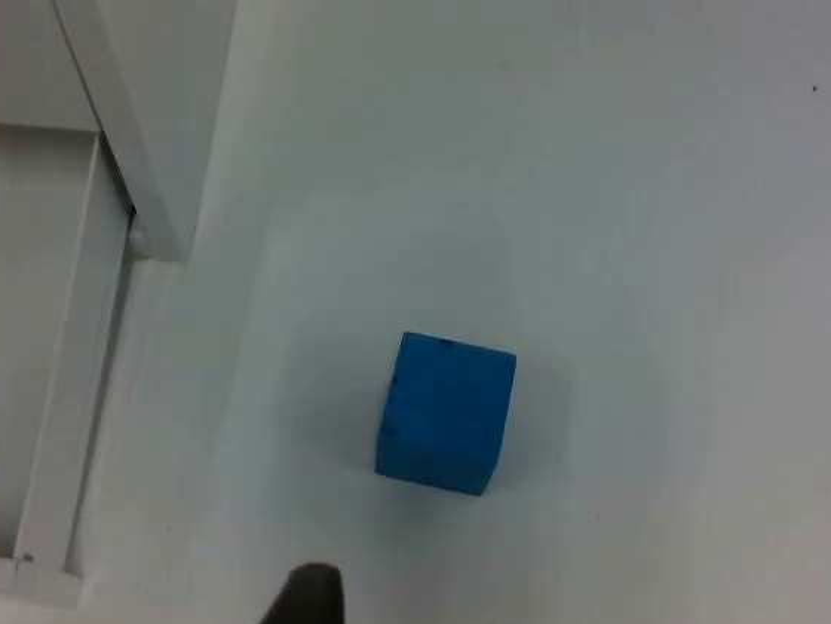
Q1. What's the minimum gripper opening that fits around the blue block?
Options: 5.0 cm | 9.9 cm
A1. 5.0 cm

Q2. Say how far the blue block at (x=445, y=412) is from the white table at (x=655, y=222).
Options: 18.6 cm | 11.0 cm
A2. 18.6 cm

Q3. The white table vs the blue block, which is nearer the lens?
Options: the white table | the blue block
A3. the blue block

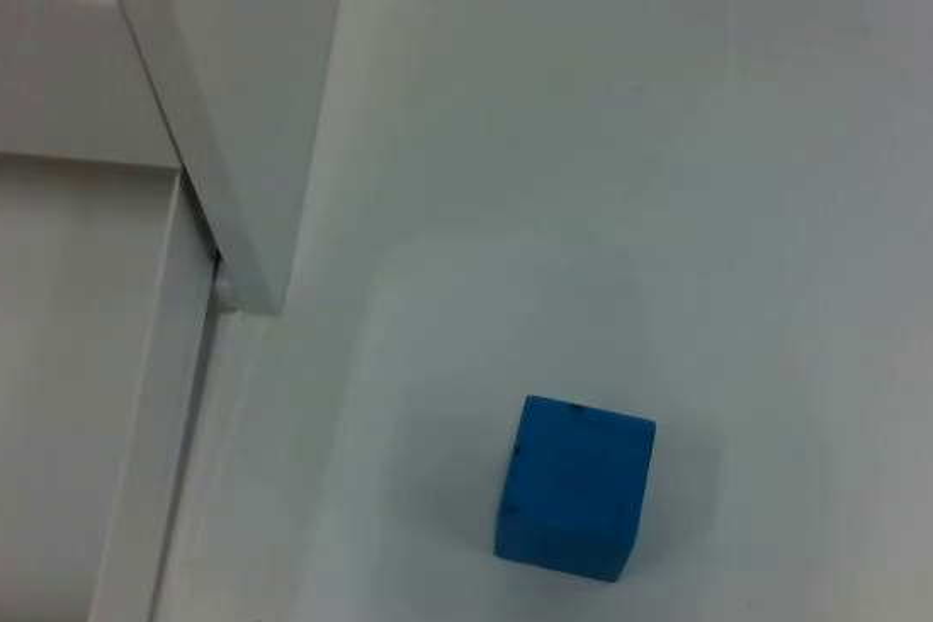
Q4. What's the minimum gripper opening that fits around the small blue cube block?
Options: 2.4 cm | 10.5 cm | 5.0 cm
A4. 5.0 cm

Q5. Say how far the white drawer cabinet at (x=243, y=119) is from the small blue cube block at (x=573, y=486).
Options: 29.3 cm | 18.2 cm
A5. 18.2 cm

